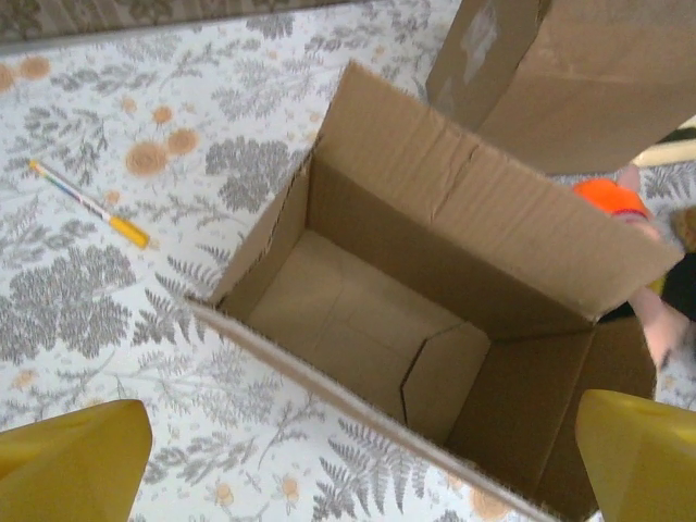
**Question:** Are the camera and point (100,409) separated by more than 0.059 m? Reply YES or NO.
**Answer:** YES

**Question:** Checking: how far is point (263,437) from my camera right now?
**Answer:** 0.390 m

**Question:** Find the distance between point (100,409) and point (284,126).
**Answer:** 0.434 m

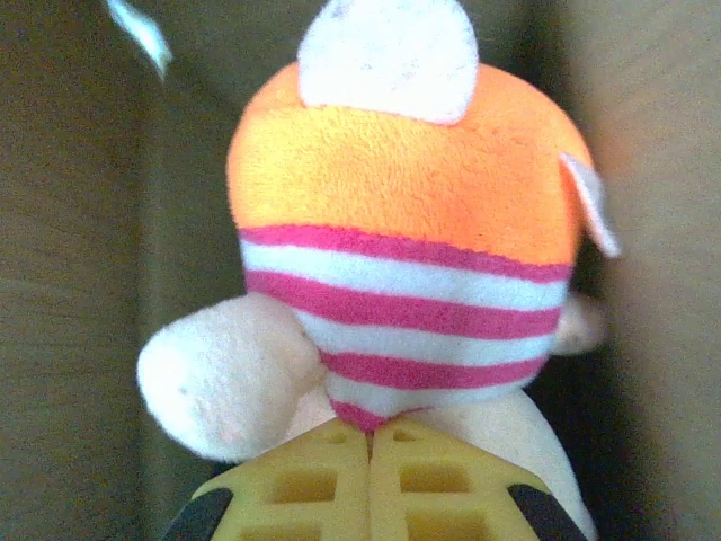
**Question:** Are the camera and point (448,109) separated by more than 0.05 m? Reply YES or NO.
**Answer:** YES

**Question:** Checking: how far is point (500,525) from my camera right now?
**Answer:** 0.056 m

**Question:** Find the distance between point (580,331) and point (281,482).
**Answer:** 0.072 m

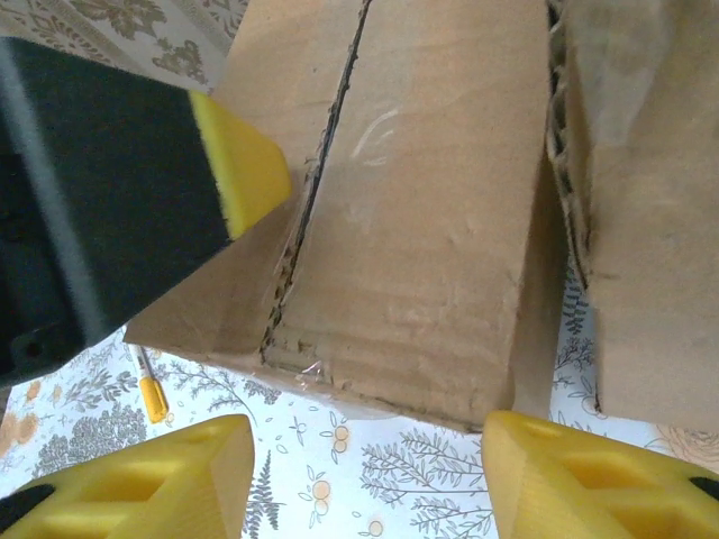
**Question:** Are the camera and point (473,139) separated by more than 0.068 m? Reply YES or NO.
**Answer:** YES

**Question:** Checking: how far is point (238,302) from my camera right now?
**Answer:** 0.141 m

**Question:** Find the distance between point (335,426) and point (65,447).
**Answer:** 0.298 m

